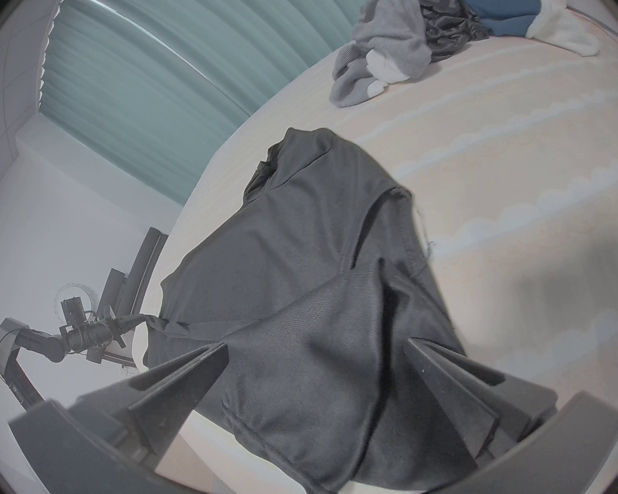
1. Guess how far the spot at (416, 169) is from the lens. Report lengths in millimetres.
138 millimetres.
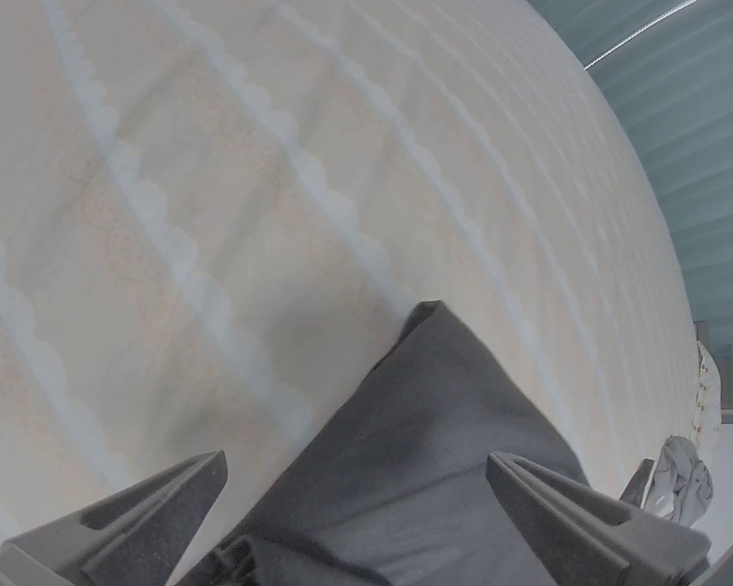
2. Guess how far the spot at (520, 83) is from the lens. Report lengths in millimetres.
302 millimetres.
